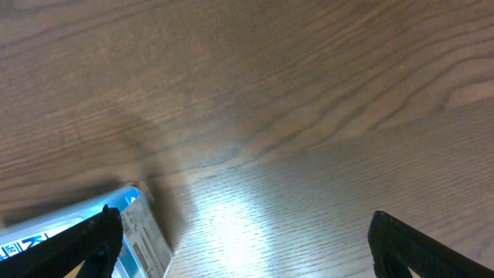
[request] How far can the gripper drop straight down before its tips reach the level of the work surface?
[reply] I'd estimate 18 centimeters.
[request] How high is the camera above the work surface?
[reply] The camera is at 27 centimeters.
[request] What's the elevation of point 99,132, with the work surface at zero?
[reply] It's 0 centimeters up.
